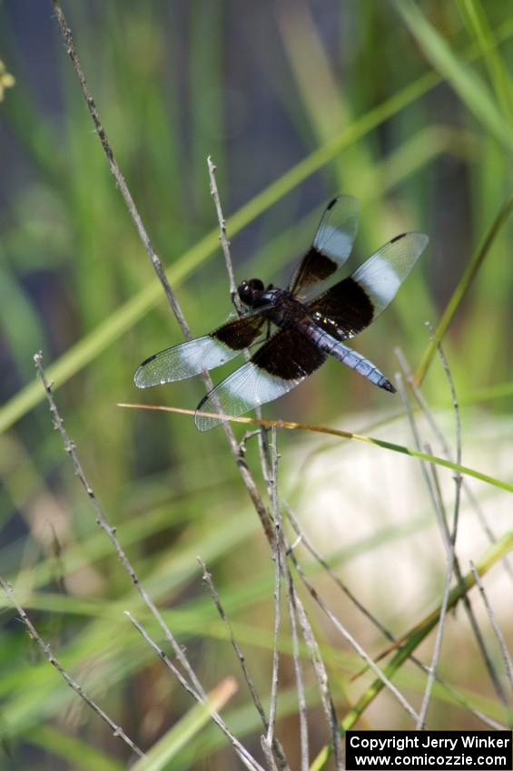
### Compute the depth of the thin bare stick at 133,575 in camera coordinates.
around 9.8 inches

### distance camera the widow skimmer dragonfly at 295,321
around 13.5 inches

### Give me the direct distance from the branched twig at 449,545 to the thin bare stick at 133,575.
around 2.6 inches

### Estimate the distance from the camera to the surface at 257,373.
around 12.6 inches

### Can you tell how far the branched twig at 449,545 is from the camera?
around 10.4 inches

